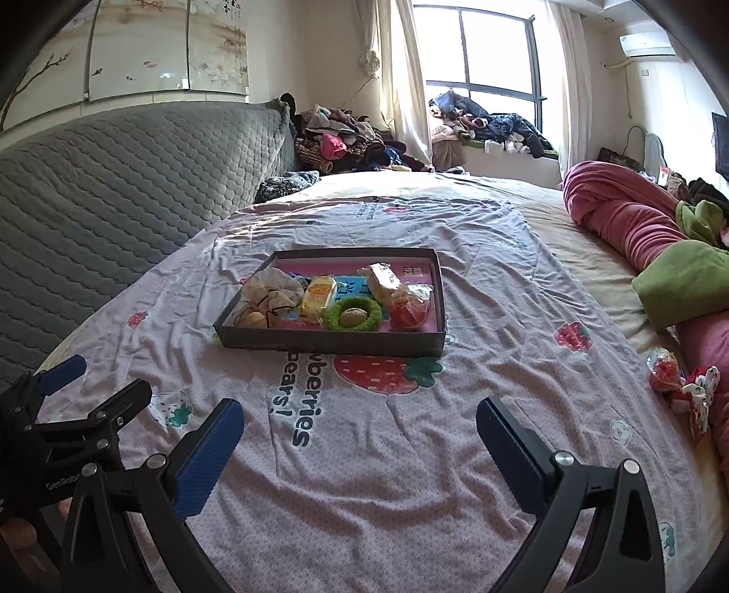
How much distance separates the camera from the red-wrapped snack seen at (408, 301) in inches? approximately 12.3 inches
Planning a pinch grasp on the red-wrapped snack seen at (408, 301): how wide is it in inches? approximately 1.8 inches
